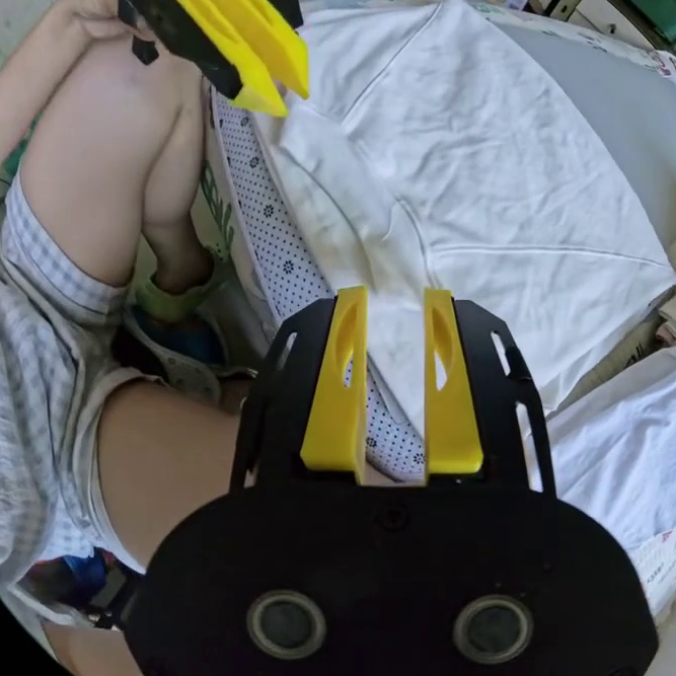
Of the spot at column 195, row 152 and the spot at column 169, row 358, which sits deeper in the scene? The spot at column 169, row 358 is more distant.
What depth would a depth sensor at the camera report for the spot at column 432, row 88 (meters)? It's 0.247 meters away.
distance camera the spot at column 353, row 141
Answer in meters. Looks like 0.245 meters.
Let me check the distance from the spot at column 195, row 152 to the spot at column 169, row 358. Answer in meters. It comes to 0.338 meters.
What's the depth of the spot at column 462, row 158 in this frame (meters)? 0.244 meters from the camera.
How far is the spot at column 149, row 194 from the spot at column 462, row 158 (meters)? Around 0.405 meters, point to point.
How far off is the spot at column 149, row 194 from whoever took this picture (meters)? Roughly 0.330 meters.
